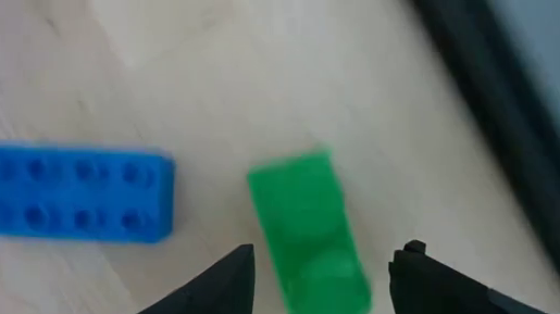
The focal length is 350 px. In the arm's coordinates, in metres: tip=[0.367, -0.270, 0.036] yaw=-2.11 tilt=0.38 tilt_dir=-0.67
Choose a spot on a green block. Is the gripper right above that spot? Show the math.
Green block: pixel (310, 255)
Where the gripper would land: (310, 247)
Error right in the image ≈ 0.000 m
Error up in the image ≈ -0.004 m
Image right, in the arm's axes = (cos(yaw), sin(yaw)) = (cos(-2.11), sin(-2.11)) = (-0.513, -0.858)
Image up, in the arm's axes = (-sin(yaw), cos(yaw)) = (0.858, -0.513)
Move = error right × image right + error up × image up = 0.000 × (-0.513, -0.858) + (-0.004) × (0.858, -0.513) = (-0.003, 0.002) m
New position = tip + move = (0.367, -0.270) + (-0.003, 0.002) = (0.364, -0.268) m
Distance to move = √((-0.003)² + 0.002²) = 0.004 m
Lined up (within 0.02 m)? 0.004 < 0.02, so yes
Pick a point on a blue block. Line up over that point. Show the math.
Blue block: pixel (73, 192)
Where the gripper would land: (310, 247)
Error right in the image ≈ -0.083 m
Error up in the image ≈ 0.019 m
Image right, in the arm's axes = (cos(yaw), sin(yaw)) = (cos(-2.11), sin(-2.11)) = (-0.513, -0.858)
Image up, in the arm's axes = (-sin(yaw), cos(yaw)) = (0.858, -0.513)
Move = error right × image right + error up × image up = -0.083 × (-0.513, -0.858) + 0.019 × (0.858, -0.513) = (0.059, 0.061) m
New position = tip + move = (0.367, -0.270) + (0.059, 0.061) = (0.426, -0.209) m
Distance to move = √(0.059² + 0.061²) = 0.085 m
Lined up to begin with (within 0.02 m)? 0.085 ≥ 0.02, so no
